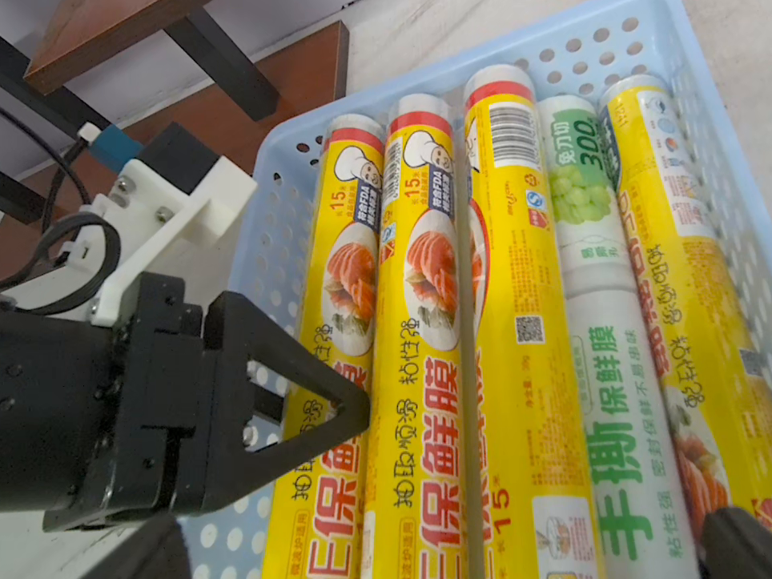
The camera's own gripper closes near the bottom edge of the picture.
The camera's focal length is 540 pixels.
Q1. sideways and vertical correction to aim the gripper at the basket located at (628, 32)?
A: left by 9.8 centimetres and down by 5.0 centimetres
B: right by 9.8 centimetres and down by 5.0 centimetres
C: left by 9.8 centimetres and up by 5.0 centimetres
D: right by 9.8 centimetres and up by 5.0 centimetres
A1. D

Q2. Tell me the along-axis distance from the gripper's tips to the basket.
A: 23.9 centimetres
B: 45.9 centimetres
C: 12.5 centimetres
A2. A

